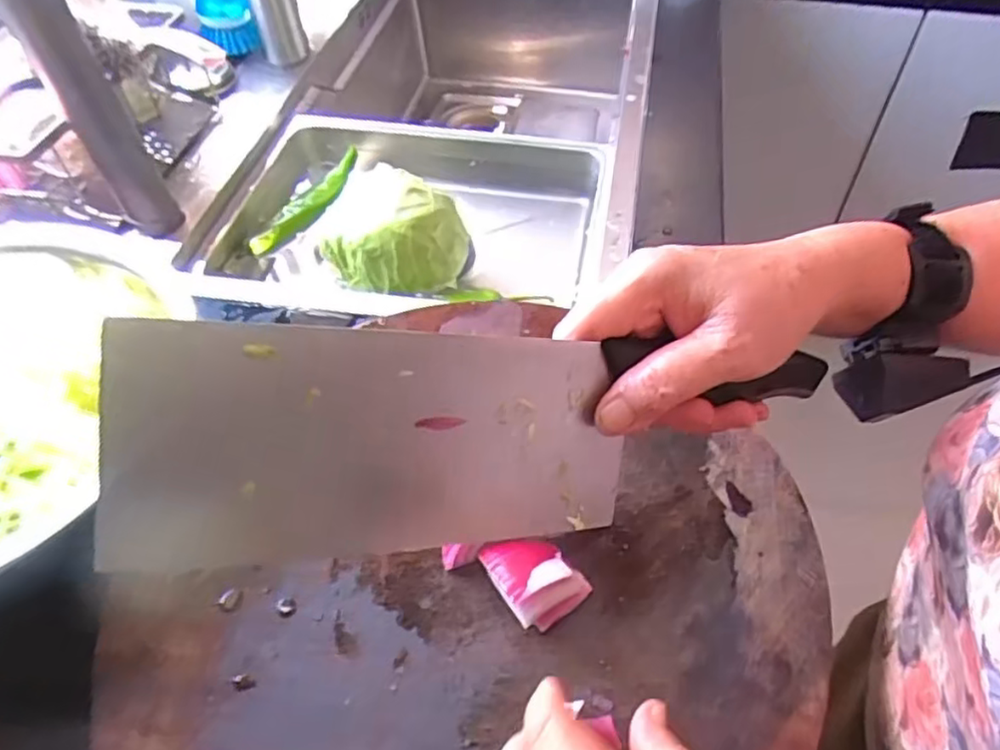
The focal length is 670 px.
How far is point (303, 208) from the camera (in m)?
0.656
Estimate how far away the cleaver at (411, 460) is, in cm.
27.3
